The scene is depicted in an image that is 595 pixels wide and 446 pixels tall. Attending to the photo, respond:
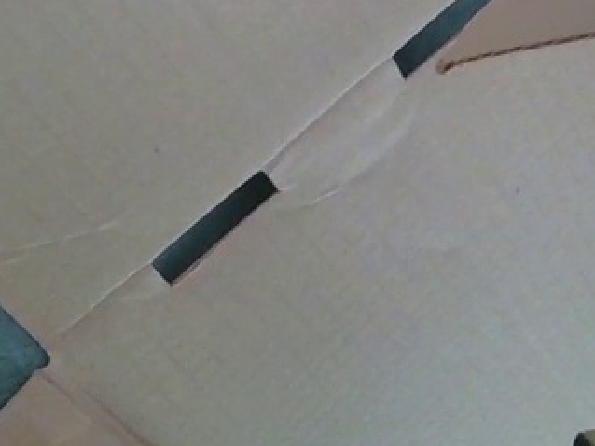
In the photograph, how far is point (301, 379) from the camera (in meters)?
0.119

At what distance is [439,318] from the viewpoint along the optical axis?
0.130 meters

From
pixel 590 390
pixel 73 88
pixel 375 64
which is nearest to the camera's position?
pixel 73 88

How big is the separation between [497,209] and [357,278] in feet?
0.096

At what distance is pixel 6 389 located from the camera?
0.096m

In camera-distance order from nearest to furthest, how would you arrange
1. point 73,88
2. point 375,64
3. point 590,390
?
point 73,88
point 375,64
point 590,390

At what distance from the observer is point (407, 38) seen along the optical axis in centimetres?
12.1

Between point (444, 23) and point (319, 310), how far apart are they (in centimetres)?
5.2

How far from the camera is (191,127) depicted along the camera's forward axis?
0.355 ft

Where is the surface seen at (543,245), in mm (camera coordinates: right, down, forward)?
(46, 4, 135)

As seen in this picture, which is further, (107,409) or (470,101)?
(470,101)

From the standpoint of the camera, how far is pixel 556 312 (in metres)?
0.139

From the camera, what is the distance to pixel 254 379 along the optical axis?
0.115 m

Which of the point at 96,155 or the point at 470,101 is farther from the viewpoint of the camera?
the point at 470,101

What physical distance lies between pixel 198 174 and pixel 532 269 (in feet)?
0.216

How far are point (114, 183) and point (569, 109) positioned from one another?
8.1cm

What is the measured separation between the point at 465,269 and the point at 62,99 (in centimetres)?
7.4

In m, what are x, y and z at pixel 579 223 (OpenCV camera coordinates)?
(0.053, 0.000, 0.136)

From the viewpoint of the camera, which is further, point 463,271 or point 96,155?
point 463,271

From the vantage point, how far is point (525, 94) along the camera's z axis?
0.417ft

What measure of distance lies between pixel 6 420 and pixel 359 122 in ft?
0.221

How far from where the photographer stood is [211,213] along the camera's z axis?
11.0 centimetres

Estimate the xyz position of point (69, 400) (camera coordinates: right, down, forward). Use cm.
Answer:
(-3.0, 2.4, 10.0)
